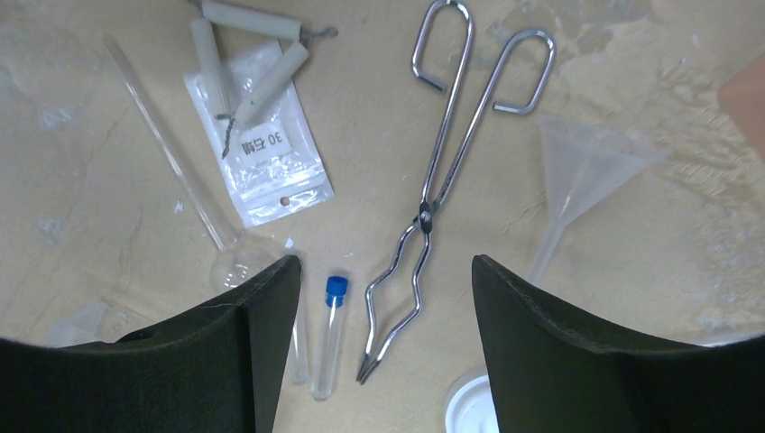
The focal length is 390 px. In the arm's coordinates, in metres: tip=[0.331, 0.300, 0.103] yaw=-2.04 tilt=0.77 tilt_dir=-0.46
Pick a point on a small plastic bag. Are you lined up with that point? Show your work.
Small plastic bag: pixel (271, 167)
Spot straight below the gripper: (389, 229)
Offset right in the image ≈ -0.070 m
Offset up in the image ≈ 0.038 m
Image right, in the arm's axes = (cos(yaw), sin(yaw)) = (cos(-2.04), sin(-2.04)) = (-0.452, -0.892)
Image up, in the arm's axes = (-sin(yaw), cos(yaw)) = (0.892, -0.452)
Move = offset right × image right + offset up × image up = -0.070 × (-0.452, -0.892) + 0.038 × (0.892, -0.452) = (0.066, 0.045) m
Target = tip + move = (0.331, 0.300) + (0.066, 0.045) = (0.397, 0.345) m
Distance to move = √(0.066² + 0.045²) = 0.080 m
Lined up (within 0.02 m)? 0.080 ≥ 0.02, so no
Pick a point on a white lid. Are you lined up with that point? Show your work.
White lid: pixel (471, 415)
Spot straight below the gripper: (389, 229)
Offset right in the image ≈ 0.052 m
Offset up in the image ≈ -0.117 m
Image right, in the arm's axes = (cos(yaw), sin(yaw)) = (cos(-2.04), sin(-2.04)) = (-0.452, -0.892)
Image up, in the arm's axes = (-sin(yaw), cos(yaw)) = (0.892, -0.452)
Move = offset right × image right + offset up × image up = 0.052 × (-0.452, -0.892) + (-0.117) × (0.892, -0.452) = (-0.128, 0.007) m
Target = tip + move = (0.331, 0.300) + (-0.128, 0.007) = (0.203, 0.307) m
Distance to move = √((-0.128)² + 0.007²) = 0.128 m
Lined up (within 0.02 m)? 0.128 ≥ 0.02, so no
